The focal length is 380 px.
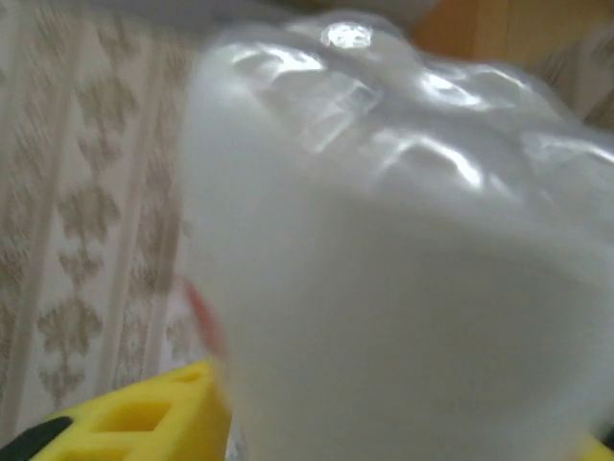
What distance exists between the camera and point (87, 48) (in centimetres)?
44.1

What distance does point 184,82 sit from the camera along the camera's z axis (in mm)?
472

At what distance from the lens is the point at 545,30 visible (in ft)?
5.02

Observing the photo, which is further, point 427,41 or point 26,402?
point 427,41

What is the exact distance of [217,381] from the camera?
7.9cm

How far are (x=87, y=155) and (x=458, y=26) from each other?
5.552 feet

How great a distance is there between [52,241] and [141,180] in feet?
0.40

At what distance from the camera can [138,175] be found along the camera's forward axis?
0.46 m

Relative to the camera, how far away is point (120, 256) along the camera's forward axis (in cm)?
45.2

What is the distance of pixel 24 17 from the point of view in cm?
42.2

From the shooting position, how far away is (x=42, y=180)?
0.43 metres

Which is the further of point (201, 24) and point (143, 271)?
point (201, 24)

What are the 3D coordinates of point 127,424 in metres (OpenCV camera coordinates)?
(-0.034, 0.036, 0.070)

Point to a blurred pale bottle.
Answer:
[403, 250]

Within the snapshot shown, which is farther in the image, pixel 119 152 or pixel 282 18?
pixel 282 18

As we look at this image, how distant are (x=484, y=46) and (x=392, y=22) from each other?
0.69 m

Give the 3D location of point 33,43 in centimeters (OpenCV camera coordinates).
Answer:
(-31.7, -21.3, 42.5)

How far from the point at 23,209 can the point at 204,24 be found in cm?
181.5
